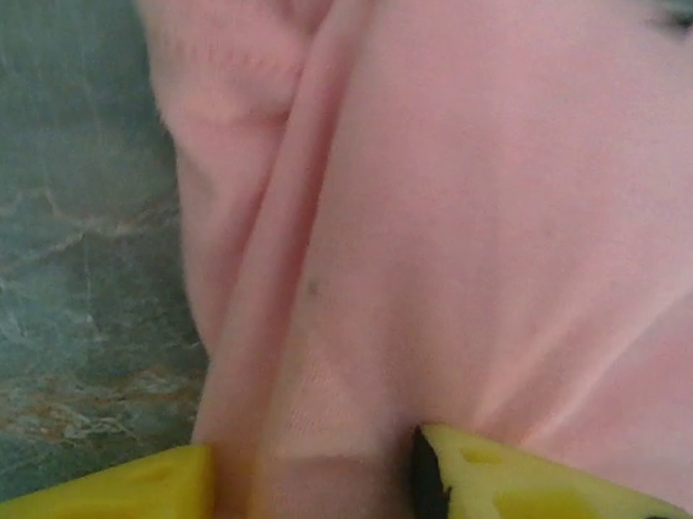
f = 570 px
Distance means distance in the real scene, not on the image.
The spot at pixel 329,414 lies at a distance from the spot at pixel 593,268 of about 6 centimeters.
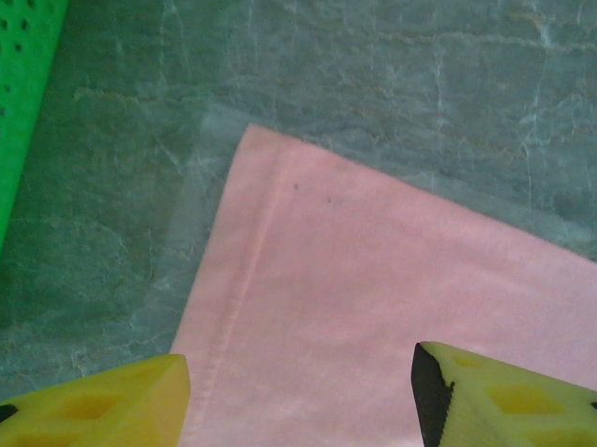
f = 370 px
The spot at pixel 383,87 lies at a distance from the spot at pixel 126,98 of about 11 centimeters.
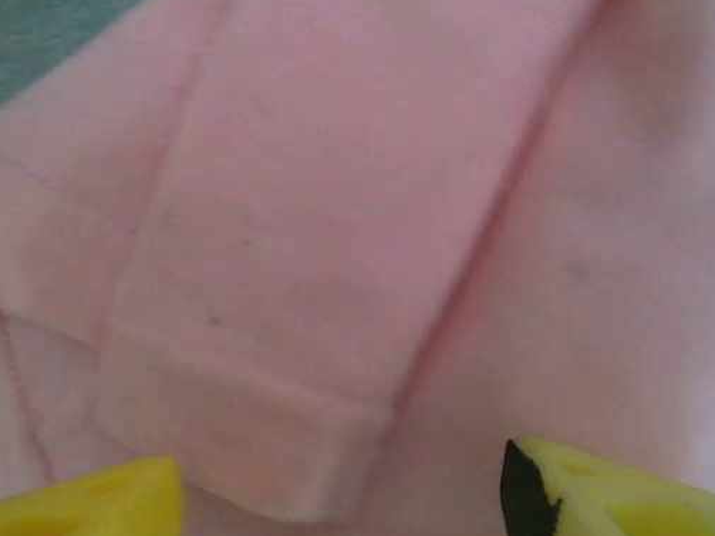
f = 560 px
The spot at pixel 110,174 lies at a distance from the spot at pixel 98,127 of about 1 centimeter.
